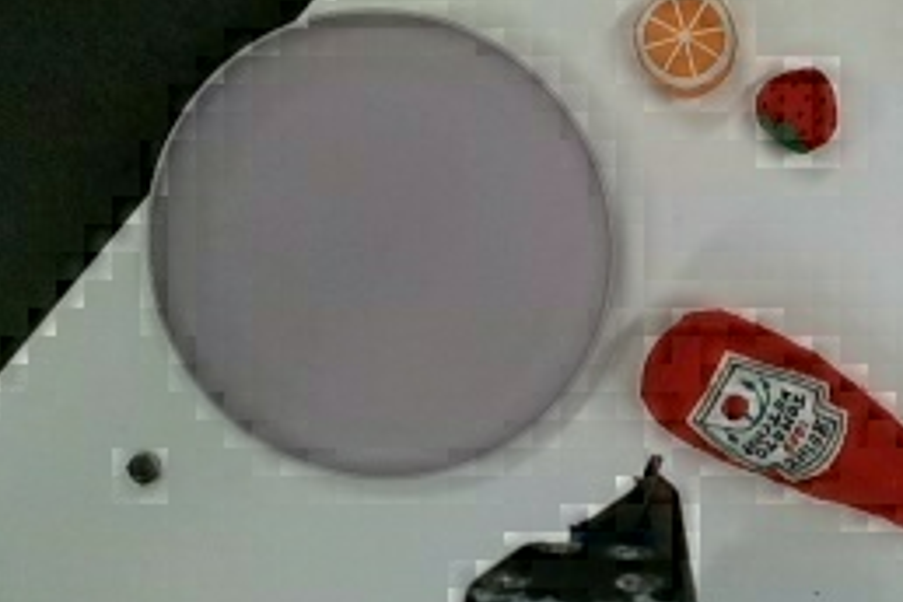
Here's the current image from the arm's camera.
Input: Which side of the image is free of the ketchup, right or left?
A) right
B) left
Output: B) left
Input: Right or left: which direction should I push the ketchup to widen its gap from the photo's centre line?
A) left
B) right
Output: B) right
